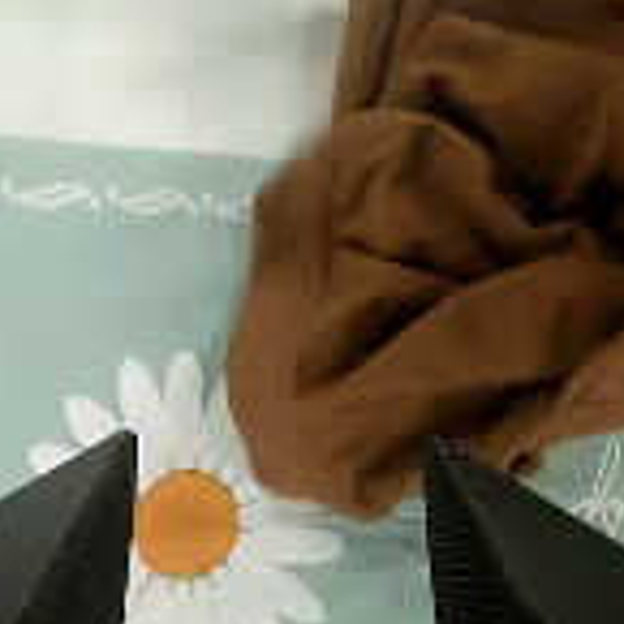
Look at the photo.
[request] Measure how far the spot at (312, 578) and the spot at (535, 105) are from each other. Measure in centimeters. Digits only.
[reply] 19.0
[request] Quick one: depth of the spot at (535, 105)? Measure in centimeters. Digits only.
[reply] 37.7
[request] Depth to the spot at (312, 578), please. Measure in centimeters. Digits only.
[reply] 37.3
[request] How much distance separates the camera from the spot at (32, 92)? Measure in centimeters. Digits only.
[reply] 34.5
